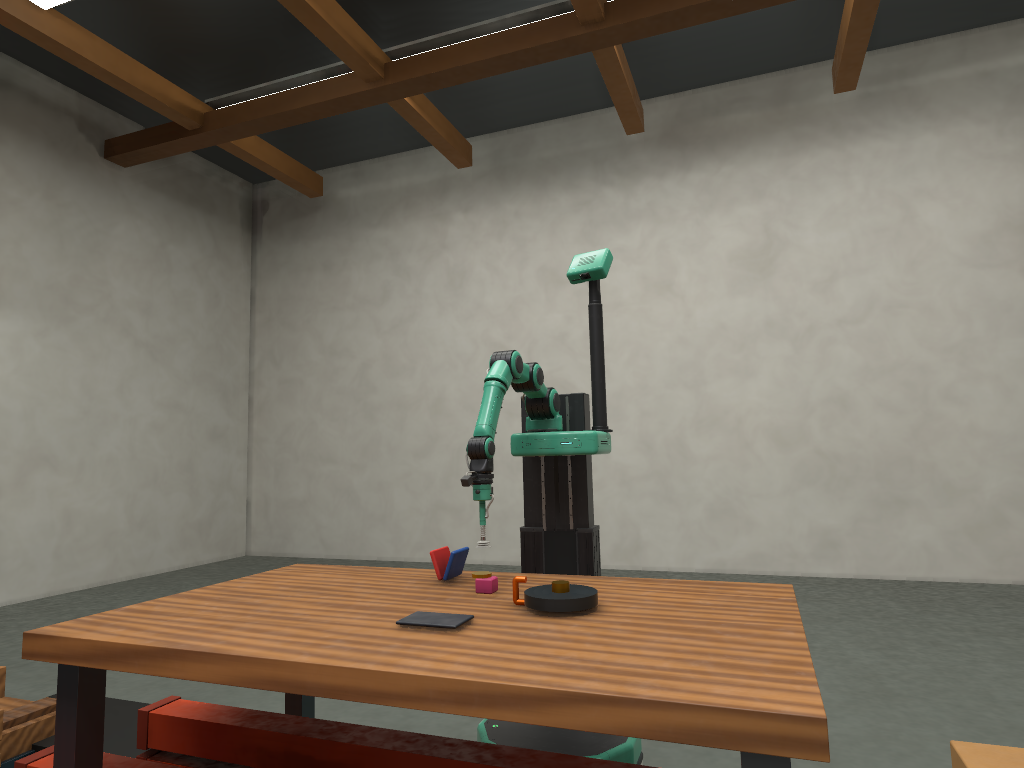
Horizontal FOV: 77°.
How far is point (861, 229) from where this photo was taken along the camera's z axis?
5999 millimetres

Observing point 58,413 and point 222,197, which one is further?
point 222,197

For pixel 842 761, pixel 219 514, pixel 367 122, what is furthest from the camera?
pixel 219 514

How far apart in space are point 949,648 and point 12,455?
724.8cm

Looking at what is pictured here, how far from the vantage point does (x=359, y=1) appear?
5276 mm

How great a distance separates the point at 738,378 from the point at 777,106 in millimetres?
2727

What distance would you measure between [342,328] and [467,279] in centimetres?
175.5

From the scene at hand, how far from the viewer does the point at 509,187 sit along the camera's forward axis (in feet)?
24.054

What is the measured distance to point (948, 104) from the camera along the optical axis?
5.841 meters

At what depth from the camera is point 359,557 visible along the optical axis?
7573 mm

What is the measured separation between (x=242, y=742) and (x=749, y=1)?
205.52 inches

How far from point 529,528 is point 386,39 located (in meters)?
5.100

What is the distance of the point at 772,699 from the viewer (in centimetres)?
96.5

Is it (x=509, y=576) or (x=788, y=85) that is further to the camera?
(x=788, y=85)

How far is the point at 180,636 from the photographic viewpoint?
4.606ft

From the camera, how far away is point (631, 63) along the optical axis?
20.389ft

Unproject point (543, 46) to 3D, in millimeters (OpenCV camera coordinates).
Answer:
(244, -2619, 4999)

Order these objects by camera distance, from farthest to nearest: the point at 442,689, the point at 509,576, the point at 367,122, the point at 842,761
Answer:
1. the point at 367,122
2. the point at 842,761
3. the point at 509,576
4. the point at 442,689

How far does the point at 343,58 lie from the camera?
16.994 ft

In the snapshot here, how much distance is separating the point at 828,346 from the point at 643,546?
259.9 cm

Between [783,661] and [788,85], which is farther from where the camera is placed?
[788,85]

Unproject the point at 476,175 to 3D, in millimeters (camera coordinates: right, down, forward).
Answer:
(-413, -2427, 7498)

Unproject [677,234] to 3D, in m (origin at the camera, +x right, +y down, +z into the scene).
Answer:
(1.696, -1.532, 6.603)
